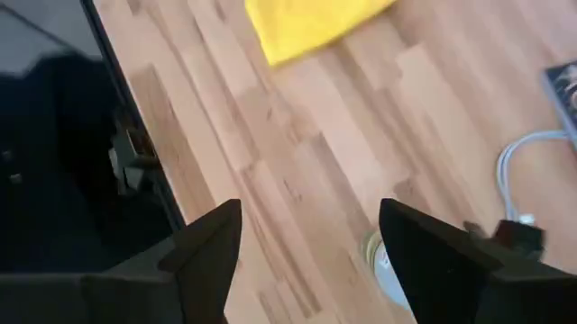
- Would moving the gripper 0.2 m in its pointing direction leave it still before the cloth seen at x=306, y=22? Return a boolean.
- true
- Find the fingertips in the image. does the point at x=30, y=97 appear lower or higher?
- higher
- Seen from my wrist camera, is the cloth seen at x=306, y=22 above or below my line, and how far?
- up: 0.098 m
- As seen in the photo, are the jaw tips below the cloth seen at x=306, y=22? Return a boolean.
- true
